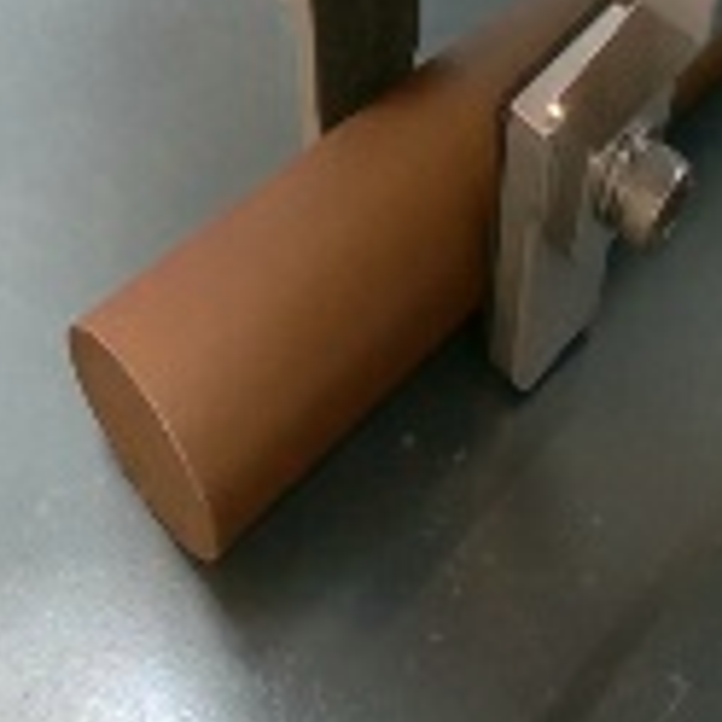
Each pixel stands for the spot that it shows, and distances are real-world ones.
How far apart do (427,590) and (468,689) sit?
0.039ft

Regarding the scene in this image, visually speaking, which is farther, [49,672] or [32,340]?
[32,340]

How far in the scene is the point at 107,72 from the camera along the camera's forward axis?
0.17 metres

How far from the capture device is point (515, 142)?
0.11m

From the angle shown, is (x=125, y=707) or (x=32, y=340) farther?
(x=32, y=340)

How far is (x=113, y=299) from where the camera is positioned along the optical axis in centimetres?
12.0

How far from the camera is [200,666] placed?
0.12 metres

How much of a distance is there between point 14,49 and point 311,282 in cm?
9.1

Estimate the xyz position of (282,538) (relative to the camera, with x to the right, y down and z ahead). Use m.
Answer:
(-0.011, 0.019, 0.127)

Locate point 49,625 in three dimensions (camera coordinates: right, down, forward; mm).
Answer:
(-41, 26, 121)

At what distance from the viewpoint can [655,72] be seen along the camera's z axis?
0.12m

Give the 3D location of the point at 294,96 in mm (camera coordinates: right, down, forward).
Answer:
(-12, -37, 174)

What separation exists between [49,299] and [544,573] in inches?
3.31

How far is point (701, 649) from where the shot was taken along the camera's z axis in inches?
3.99

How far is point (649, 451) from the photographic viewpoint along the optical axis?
0.14 m

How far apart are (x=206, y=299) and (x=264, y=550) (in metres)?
0.03

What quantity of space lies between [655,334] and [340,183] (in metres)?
0.06

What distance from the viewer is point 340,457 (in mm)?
134

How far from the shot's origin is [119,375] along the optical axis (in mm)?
115

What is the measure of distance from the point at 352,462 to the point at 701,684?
0.06 meters

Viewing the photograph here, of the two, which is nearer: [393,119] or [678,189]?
[678,189]
